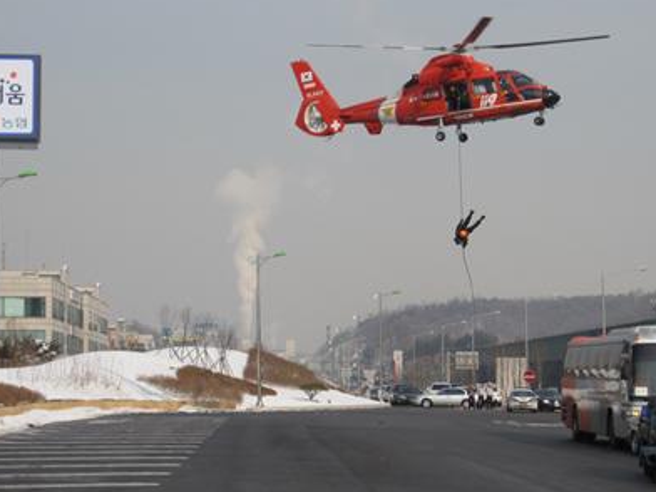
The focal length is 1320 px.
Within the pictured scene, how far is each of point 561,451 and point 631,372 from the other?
9.03 ft

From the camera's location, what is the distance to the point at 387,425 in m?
49.1

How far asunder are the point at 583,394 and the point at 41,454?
16188mm

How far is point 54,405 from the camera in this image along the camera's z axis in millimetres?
57658

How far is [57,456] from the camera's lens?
91.7 feet

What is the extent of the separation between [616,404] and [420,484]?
1323 centimetres

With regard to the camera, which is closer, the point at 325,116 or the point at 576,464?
the point at 576,464

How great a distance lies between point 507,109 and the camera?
35.5 m

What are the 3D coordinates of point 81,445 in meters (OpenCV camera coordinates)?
(-5.99, 4.85, 31.83)

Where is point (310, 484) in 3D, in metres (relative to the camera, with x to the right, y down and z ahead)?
(-0.29, 3.96, 21.80)

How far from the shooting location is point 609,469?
2656 centimetres

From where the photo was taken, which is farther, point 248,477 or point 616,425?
point 616,425

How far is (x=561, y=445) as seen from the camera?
35816mm

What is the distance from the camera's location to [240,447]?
32690 mm

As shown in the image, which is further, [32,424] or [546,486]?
[32,424]

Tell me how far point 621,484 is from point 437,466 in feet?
15.6

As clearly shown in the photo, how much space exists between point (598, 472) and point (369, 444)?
10354mm

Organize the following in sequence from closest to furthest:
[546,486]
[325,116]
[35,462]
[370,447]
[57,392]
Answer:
[546,486] → [35,462] → [370,447] → [325,116] → [57,392]

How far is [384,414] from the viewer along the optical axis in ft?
220

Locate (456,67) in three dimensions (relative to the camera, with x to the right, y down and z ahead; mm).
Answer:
(3487, -4855, 35924)

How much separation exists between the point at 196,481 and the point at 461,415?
4385 cm

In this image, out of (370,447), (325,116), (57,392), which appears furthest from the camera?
(57,392)

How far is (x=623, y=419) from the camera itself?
3315 cm
